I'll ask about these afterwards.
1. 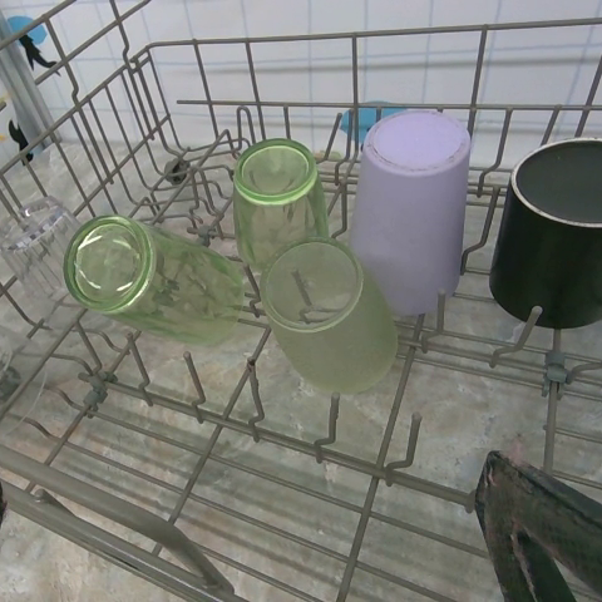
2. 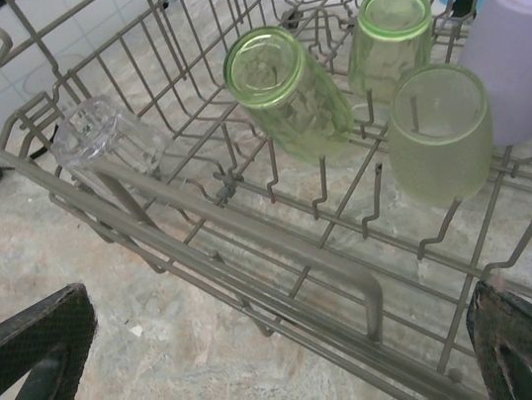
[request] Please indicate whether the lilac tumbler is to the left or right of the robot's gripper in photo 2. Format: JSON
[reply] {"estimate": "right"}
